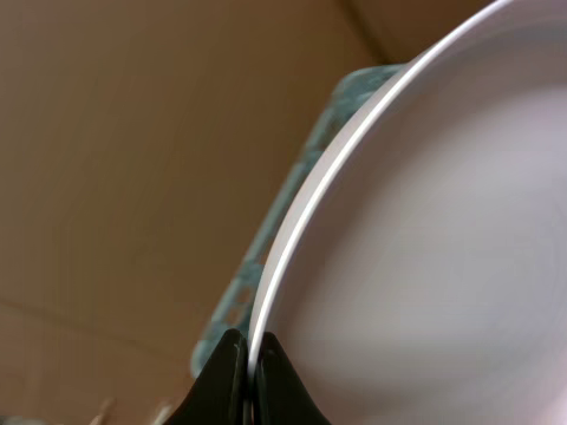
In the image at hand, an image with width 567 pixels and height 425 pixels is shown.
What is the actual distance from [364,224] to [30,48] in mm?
465

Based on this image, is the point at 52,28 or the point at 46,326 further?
the point at 46,326

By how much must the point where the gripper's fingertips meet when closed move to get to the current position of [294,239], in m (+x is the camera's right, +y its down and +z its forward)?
(0.012, -0.028, -0.003)

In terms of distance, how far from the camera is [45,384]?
1.634 feet

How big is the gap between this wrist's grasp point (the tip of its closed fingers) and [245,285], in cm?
46.9

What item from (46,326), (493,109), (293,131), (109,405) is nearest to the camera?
(493,109)

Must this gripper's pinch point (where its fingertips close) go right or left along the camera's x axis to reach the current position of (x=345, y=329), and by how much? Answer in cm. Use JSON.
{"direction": "right", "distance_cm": 2.9}

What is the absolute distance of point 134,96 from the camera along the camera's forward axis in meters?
0.494

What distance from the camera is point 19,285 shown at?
0.450m

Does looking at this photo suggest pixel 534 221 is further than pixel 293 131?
No

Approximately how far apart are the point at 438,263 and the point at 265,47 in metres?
0.558

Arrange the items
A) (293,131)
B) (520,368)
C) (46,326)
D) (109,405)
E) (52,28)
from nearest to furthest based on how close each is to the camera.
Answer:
(520,368) → (52,28) → (46,326) → (109,405) → (293,131)

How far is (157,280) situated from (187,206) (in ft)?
0.404

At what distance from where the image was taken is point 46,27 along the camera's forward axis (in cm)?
41.8

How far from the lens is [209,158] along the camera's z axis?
58.6 cm

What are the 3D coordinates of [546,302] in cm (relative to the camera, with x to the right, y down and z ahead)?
(9.6, 3.3, 14.8)

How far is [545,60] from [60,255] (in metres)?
0.521

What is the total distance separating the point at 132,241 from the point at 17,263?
0.146 metres

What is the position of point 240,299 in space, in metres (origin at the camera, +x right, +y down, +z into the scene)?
(-0.064, 0.126, 0.555)

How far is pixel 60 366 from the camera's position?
50.6cm

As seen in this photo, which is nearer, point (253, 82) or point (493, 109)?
point (493, 109)

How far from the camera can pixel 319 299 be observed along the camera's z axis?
0.117 meters

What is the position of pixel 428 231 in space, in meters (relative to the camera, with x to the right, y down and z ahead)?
(0.046, 0.006, 0.127)

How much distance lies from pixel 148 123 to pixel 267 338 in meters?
0.487

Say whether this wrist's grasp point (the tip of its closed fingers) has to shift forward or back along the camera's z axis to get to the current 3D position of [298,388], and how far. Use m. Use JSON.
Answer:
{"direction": "back", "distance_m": 0.029}

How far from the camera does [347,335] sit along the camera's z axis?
123mm

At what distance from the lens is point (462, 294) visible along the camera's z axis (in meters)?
0.136
